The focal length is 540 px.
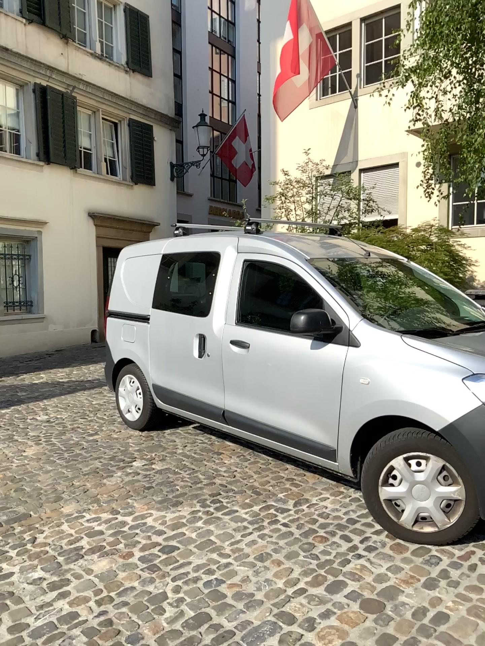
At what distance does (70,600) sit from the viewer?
7.77 feet

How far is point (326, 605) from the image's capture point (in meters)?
2.29

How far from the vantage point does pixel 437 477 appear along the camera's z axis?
2734mm

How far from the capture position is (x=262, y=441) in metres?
4.05

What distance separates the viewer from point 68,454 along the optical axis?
13.8 feet

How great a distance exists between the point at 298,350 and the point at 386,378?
65 centimetres

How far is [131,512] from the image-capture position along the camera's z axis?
3.19 m

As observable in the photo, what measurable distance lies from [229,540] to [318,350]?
3.83ft

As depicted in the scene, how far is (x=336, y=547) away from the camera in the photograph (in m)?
2.75

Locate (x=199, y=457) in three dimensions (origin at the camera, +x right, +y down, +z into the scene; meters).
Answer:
(-0.34, 1.04, 4.11)

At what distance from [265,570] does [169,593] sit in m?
0.47

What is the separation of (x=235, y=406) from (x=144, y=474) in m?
0.80

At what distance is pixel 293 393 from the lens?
3352 mm

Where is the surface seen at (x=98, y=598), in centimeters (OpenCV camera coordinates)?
(-64, 123, 238)

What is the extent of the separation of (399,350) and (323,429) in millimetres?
682

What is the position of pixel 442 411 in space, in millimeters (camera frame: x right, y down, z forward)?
(963, 438, 2604)

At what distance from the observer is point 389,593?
237 cm

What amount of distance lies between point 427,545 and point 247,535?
36.8 inches
